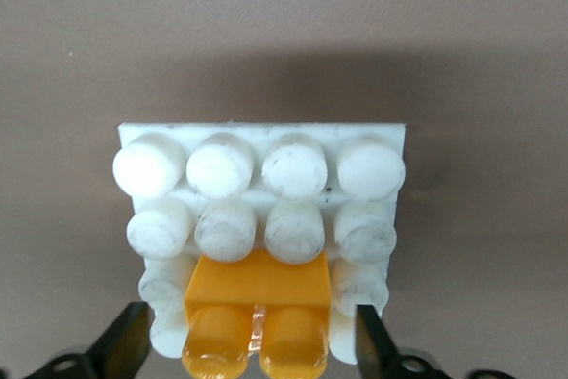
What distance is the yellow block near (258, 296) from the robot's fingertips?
roughly 15 mm
